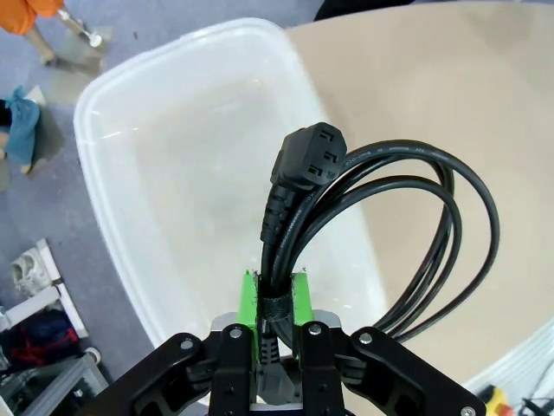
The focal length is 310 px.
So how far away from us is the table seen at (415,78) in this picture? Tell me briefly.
Maybe 37.0 cm.
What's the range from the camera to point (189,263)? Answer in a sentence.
The camera is 36.5 cm from point (189,263).
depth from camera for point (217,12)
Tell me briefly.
Maybe 117.6 cm.
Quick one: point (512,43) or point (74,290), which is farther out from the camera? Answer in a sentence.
Point (74,290) is the more distant one.
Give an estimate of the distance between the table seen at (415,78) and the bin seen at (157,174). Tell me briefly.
roughly 35.8 cm
